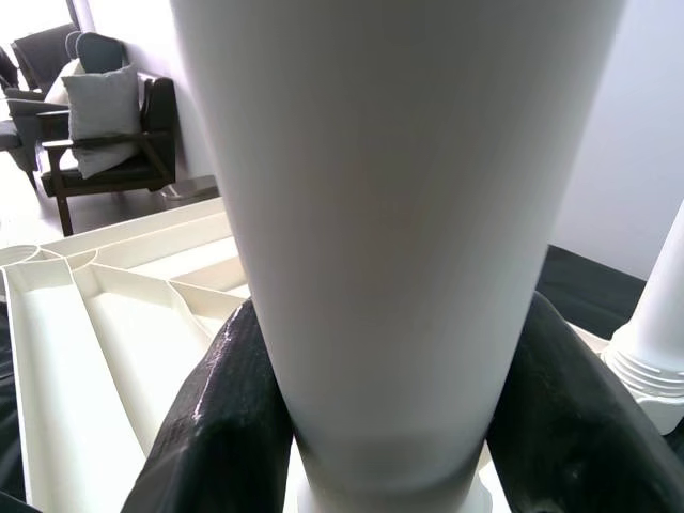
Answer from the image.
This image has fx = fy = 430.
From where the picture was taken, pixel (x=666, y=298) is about 0.268 metres away.
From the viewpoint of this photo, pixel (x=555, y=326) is 0.066 metres away.
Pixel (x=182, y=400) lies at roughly 0.061 metres from the camera.
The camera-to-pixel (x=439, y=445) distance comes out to 0.060 metres.
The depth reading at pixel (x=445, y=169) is 0.047 metres.
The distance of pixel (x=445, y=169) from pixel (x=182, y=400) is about 0.047 metres.
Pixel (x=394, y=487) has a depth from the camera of 0.064 metres.
